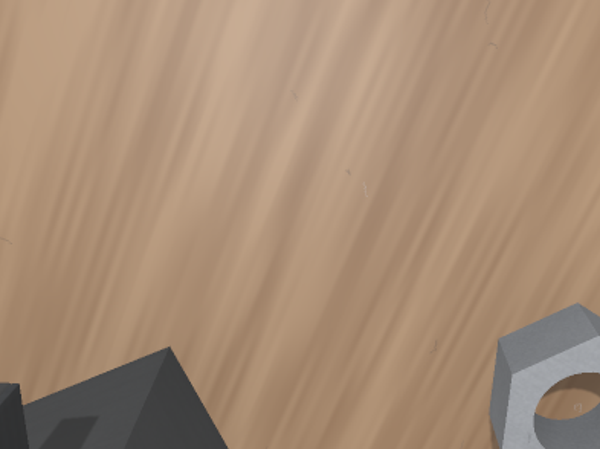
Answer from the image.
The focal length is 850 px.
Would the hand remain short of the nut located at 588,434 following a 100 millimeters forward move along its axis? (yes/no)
no
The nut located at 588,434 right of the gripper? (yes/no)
yes
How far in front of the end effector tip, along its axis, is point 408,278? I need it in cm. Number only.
5.3
